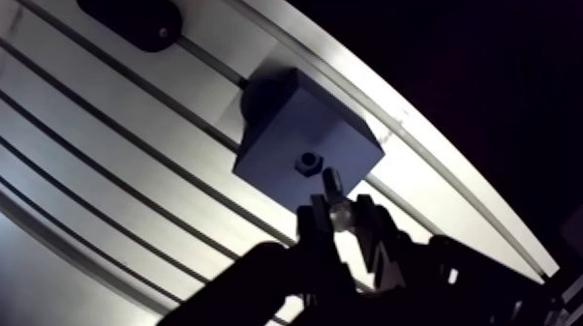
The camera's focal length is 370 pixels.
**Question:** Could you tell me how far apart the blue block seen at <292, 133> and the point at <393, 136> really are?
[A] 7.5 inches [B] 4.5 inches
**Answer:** [B]

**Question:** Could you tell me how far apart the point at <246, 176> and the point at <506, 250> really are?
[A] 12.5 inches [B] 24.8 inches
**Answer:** [A]

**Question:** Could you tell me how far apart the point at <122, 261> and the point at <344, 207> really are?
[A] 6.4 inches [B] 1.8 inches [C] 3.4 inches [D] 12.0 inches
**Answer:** [D]

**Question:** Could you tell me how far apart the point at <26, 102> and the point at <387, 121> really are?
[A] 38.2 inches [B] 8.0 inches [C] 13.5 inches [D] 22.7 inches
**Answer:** [C]

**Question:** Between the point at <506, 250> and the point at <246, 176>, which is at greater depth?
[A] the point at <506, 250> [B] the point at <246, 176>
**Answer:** [A]

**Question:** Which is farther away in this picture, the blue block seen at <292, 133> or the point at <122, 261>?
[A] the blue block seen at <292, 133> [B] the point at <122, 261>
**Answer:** [B]

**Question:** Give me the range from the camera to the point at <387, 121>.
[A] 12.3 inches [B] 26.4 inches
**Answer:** [A]

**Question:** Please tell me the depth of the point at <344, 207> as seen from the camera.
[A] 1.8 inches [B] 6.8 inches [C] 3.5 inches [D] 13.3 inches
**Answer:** [B]

